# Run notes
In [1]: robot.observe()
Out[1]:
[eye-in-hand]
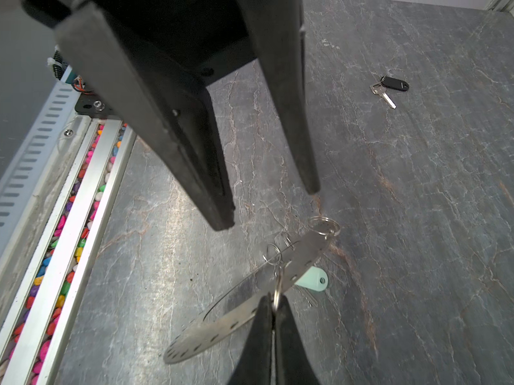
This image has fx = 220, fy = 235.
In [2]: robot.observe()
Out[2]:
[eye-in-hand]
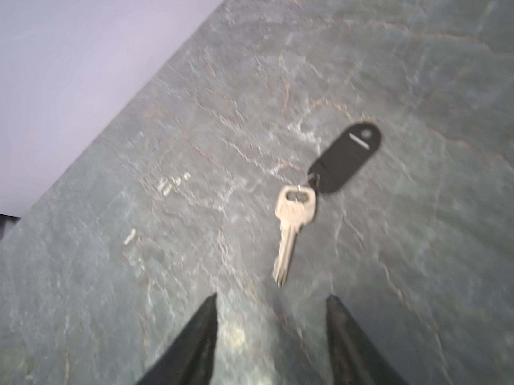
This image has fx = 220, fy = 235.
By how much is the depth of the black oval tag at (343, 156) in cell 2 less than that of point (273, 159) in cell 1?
17.0 cm
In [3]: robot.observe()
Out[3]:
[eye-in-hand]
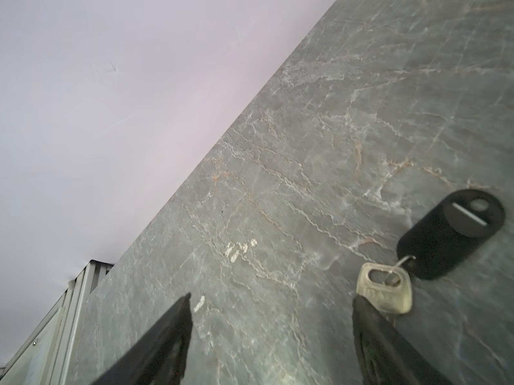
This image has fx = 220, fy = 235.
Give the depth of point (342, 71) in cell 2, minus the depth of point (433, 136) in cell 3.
2.6 cm
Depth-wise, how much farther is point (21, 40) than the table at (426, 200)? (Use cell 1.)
9.4 cm
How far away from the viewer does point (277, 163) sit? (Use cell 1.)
29.0 cm
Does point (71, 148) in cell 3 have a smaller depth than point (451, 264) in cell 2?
no
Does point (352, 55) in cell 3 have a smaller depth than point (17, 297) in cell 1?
yes
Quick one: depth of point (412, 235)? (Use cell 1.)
25.5 cm
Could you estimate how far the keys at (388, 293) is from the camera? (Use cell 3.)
10.2 cm
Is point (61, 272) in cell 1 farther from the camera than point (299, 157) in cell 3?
yes
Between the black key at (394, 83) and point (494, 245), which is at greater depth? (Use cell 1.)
the black key at (394, 83)
